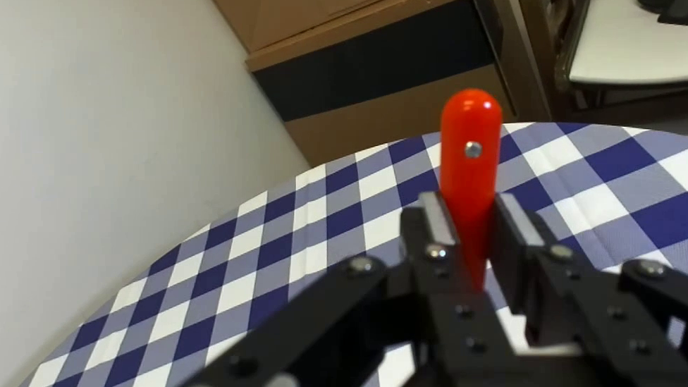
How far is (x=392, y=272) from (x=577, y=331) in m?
0.043

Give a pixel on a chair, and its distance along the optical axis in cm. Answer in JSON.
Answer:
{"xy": [687, 50], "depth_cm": 78.8}

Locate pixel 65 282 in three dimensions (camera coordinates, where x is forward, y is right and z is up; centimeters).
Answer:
(77.8, -40.3, -12.8)

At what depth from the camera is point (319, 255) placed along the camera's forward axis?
1.803ft

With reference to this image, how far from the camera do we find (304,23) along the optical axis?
47.93 inches

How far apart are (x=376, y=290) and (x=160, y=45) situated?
1061 mm

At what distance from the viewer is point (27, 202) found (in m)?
0.753

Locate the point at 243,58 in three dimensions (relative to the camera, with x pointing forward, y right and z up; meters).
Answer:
(1.301, -0.252, 0.340)

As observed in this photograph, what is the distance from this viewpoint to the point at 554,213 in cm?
42.8

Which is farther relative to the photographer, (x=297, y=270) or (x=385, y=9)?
(x=385, y=9)

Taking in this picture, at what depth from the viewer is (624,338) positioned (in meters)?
0.091

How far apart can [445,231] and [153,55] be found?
1017 mm

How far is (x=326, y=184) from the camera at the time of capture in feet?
2.151

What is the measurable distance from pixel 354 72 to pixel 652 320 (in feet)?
3.774

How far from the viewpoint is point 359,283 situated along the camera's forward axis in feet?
0.369

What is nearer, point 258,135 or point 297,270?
point 297,270

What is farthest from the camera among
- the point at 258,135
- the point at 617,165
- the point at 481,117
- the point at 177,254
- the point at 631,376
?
the point at 258,135

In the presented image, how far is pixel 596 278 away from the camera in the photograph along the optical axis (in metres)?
0.117
